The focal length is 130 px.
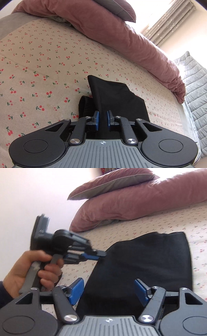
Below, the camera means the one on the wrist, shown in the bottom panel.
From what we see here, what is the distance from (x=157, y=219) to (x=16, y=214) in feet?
4.467

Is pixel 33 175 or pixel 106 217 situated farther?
pixel 33 175

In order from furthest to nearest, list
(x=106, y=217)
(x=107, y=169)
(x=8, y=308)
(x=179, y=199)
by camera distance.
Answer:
(x=107, y=169), (x=106, y=217), (x=179, y=199), (x=8, y=308)

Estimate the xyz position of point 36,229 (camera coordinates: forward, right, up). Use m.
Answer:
(0.270, -0.158, 0.054)

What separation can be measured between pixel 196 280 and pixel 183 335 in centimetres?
24.8

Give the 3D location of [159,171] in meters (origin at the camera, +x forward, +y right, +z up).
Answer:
(1.890, 1.030, 1.510)

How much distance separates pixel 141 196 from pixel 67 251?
50.9cm

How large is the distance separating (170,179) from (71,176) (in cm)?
159.7

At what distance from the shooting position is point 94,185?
802 millimetres

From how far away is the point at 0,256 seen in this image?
3.271 feet

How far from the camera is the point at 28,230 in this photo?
1.250 m

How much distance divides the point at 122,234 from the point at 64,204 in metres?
1.300

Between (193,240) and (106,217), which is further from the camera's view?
(106,217)

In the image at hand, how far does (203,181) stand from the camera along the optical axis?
414 mm

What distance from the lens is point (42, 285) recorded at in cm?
26.6

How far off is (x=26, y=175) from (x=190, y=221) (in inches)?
66.01

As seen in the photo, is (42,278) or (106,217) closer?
(42,278)

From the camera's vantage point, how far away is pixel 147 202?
1.964 ft

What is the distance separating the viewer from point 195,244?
12.13 inches

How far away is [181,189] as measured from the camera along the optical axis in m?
0.487

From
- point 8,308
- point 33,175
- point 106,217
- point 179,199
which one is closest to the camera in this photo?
point 8,308

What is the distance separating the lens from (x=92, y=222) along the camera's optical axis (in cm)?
86.5

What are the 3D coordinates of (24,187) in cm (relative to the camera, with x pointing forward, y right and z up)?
(114.7, -93.5, 74.7)
